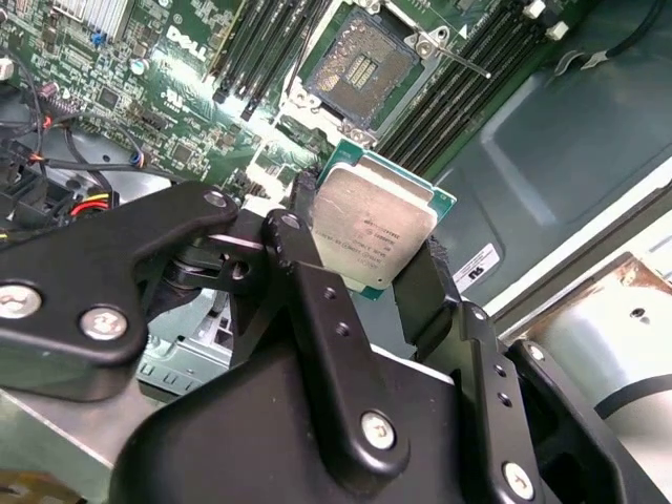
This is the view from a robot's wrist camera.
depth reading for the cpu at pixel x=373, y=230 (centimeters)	14.7
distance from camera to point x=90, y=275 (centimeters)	6.7
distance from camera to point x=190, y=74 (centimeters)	27.2
